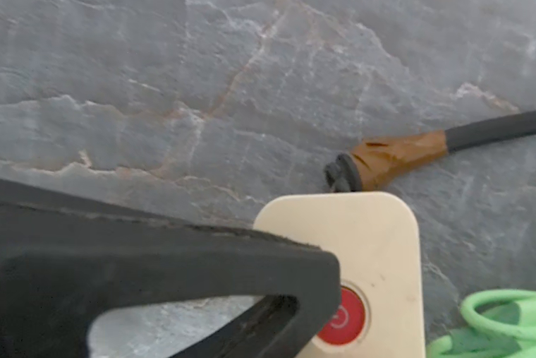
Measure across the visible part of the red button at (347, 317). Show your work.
Actual size ≈ 1.4 cm
Edges: (333, 345), (359, 296)
Size in pixels = √((359 - 333)² + (345 - 296)²) = 55 px
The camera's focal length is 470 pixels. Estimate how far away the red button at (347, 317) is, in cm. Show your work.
Distance from the camera = focal length · actual size / size in pixels = 470 · 1.4 / 55 = 12.0 cm
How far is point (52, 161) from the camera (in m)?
0.16
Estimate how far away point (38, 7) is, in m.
0.17
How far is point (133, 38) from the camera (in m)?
0.16
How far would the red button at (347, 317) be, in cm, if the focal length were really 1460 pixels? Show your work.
Distance from the camera = focal length · actual size / size in pixels = 1460 · 1.4 / 55 = 37.2 cm
